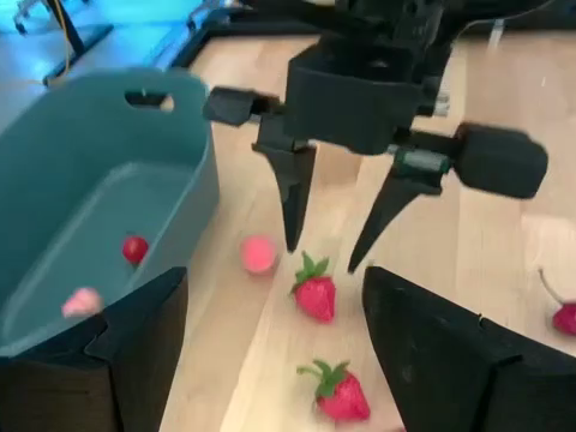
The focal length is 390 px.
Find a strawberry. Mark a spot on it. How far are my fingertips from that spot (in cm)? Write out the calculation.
Where the fingertips would meet: at (278, 287), depth ≈ 11.0 cm
Strawberry: at (341, 401), depth ≈ 24.2 cm
Forward = object depth - fingertip depth = 24.2 - 11.0 = 13.2 cm
Right of the fingertips ≈ 5.2 cm
Down from the fingertips ≈ 9.4 cm
Distance = √(forward² + right² + down²) = √(13.2² + 5.2² + 9.4²) = 17.0 cm
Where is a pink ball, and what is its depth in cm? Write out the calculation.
Position in the image: (258, 247)
Edges: (259, 235), (259, 274)
Apparent span = 274 - 235 = 39 px
Real span ≈ 3.3 cm
Distance from the camera = focal length × real span / apparent span = 390 × 3.3 / 39 = 33.0 cm
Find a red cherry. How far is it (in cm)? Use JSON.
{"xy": [136, 245], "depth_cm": 36.6}
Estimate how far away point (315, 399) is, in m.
0.268
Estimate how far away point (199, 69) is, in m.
0.597
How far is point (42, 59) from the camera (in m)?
3.024
